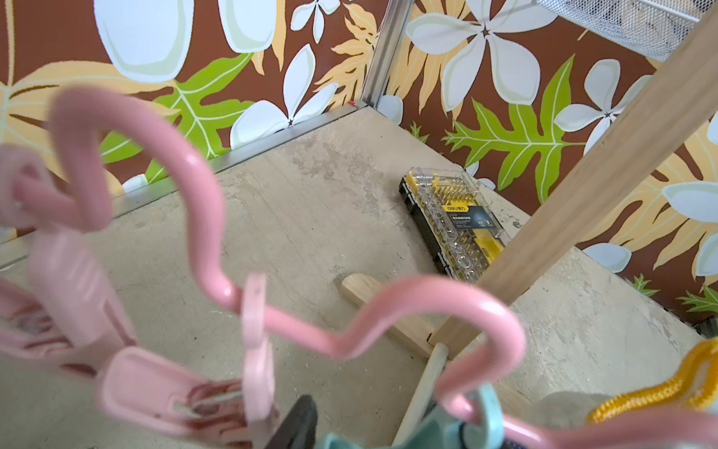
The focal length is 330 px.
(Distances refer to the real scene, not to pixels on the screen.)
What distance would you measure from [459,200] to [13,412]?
42.9 cm

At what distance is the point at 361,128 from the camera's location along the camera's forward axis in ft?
1.87

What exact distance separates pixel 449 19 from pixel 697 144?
0.42 meters

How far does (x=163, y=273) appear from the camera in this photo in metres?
0.30

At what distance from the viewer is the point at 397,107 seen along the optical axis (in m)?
0.69

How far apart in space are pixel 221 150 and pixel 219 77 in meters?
0.09

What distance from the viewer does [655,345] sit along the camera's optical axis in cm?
42.9

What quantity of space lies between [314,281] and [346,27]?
385mm

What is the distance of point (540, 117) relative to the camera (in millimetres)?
546

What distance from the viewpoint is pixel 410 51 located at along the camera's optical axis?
24.66 inches

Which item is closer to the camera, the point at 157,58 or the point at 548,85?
the point at 157,58

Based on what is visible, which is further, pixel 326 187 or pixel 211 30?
pixel 326 187

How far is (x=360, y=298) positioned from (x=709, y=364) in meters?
0.25

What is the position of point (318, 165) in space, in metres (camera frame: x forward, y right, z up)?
(0.468, -0.054, 0.077)

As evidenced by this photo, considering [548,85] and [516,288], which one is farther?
[548,85]

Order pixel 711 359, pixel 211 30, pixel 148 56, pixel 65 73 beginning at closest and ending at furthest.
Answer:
1. pixel 711 359
2. pixel 65 73
3. pixel 148 56
4. pixel 211 30

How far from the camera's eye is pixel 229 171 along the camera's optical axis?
408mm

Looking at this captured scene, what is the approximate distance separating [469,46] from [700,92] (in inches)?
19.69

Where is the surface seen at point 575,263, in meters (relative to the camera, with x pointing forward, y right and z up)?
(0.498, 0.346, -0.058)

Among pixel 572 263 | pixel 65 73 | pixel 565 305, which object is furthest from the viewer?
pixel 572 263

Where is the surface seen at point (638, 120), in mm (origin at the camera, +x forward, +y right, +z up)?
(144, 131, 45)

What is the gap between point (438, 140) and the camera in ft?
2.21

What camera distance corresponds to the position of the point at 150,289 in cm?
29.1
